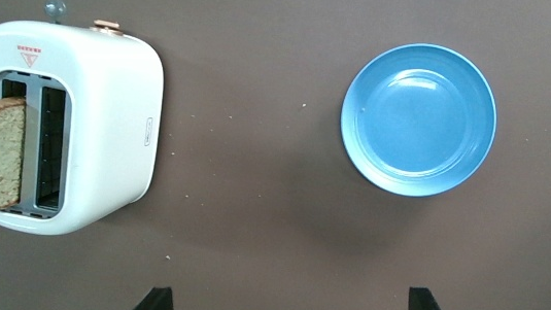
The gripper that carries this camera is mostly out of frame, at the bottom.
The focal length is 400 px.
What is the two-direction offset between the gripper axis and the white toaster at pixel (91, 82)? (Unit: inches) You'd move 8.5 in left and 4.1 in up.
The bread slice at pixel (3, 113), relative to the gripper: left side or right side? For the bread slice at pixel (3, 113), it's left.
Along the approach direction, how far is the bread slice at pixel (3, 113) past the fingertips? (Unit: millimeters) Approximately 220 mm.
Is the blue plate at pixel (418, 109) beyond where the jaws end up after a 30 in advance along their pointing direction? nope
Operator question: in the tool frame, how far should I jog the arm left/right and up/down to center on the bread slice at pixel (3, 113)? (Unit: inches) Shift 11.4 in left and 2.9 in up.
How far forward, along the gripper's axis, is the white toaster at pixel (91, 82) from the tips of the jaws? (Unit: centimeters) I'd say 24.2 cm.
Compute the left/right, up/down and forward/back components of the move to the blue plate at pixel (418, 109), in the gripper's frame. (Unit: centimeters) Go 14.4 cm right, 7.6 cm up and 37.5 cm forward.
